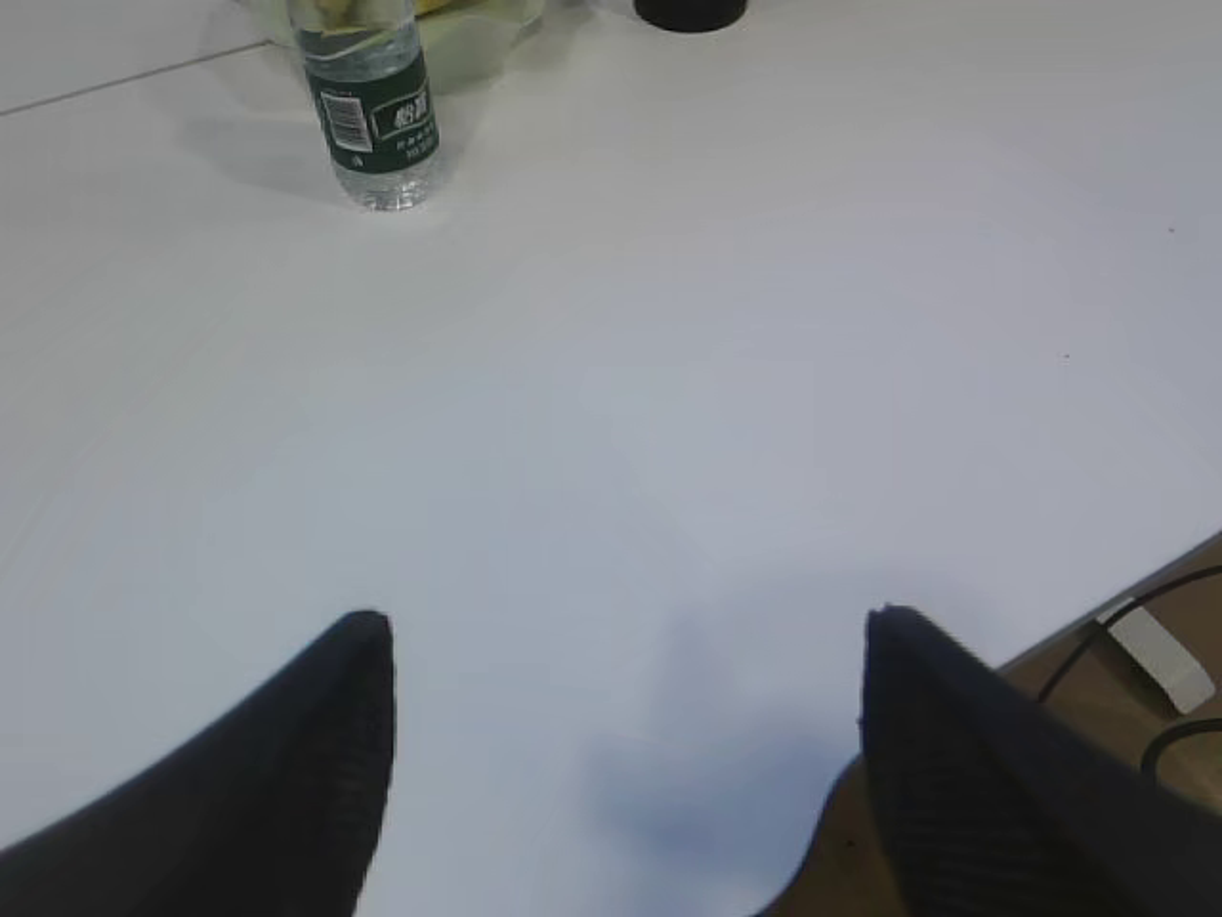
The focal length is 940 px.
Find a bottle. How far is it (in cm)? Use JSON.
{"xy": [363, 56], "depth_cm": 45.4}
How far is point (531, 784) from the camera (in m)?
0.329
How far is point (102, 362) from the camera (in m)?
0.455
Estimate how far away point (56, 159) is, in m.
0.553
